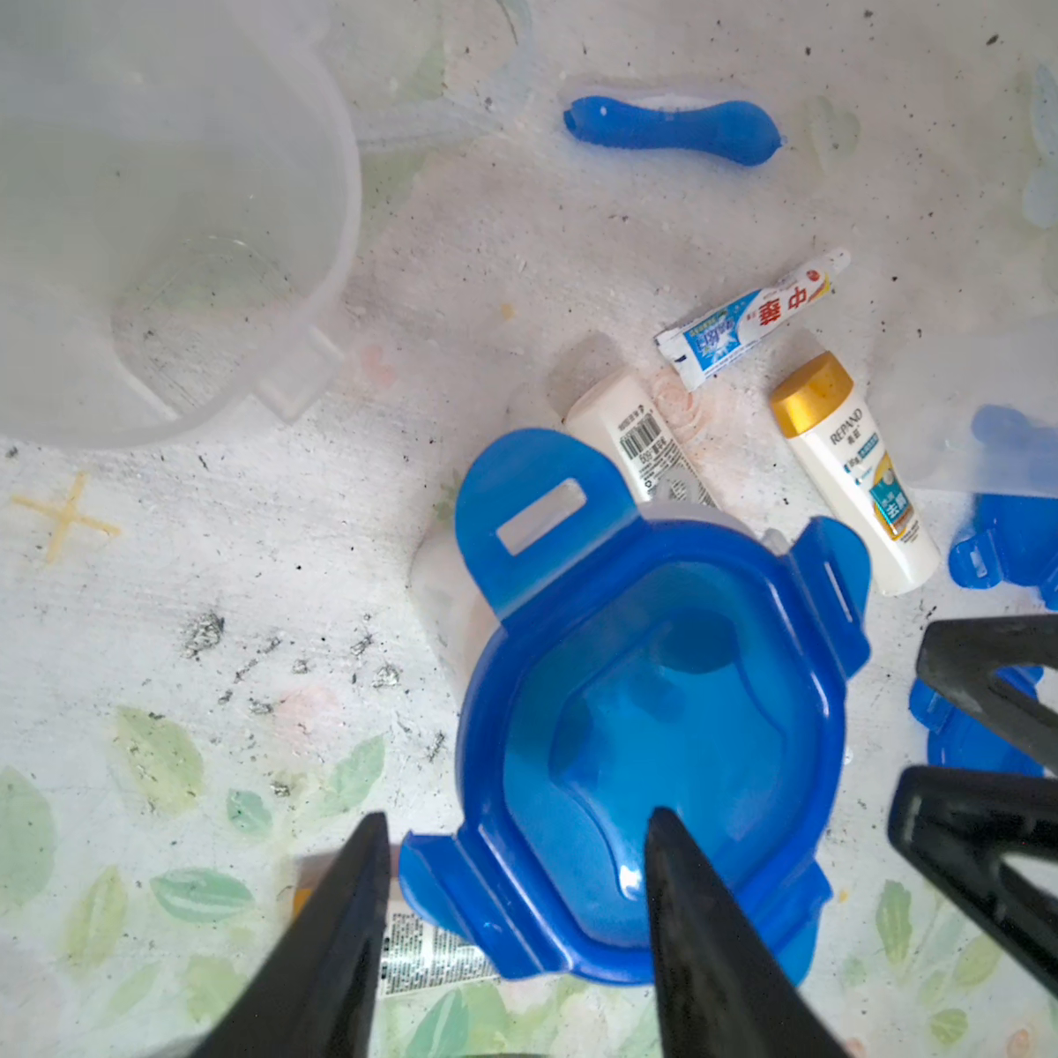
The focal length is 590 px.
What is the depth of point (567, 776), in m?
0.112
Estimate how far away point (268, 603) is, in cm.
22.3
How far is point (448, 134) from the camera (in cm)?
23.5
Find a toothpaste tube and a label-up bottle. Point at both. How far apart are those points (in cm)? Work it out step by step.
Toothpaste tube: pixel (704, 346), depth ≈ 26.6 cm
Label-up bottle: pixel (822, 413), depth ≈ 27.5 cm
Difference in the image plane ≈ 6.3 cm
Depth difference = 27.5 − 26.6 = 0.9 cm
Total distance = √(difference in the image plane² + depth difference²) = √(6.3² + 0.9²) = 6.4 cm
